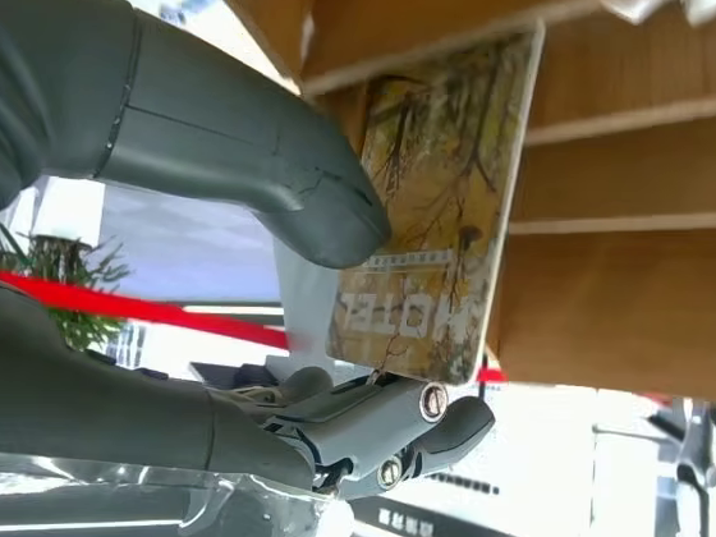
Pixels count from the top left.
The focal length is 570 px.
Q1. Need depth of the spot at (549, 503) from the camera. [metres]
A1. 4.263

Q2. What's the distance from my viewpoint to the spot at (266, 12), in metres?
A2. 0.133

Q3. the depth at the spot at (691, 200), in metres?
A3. 0.126

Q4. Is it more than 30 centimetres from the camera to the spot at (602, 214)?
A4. no

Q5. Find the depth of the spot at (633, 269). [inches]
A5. 8.1

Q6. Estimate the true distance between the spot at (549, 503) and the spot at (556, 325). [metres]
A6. 4.624

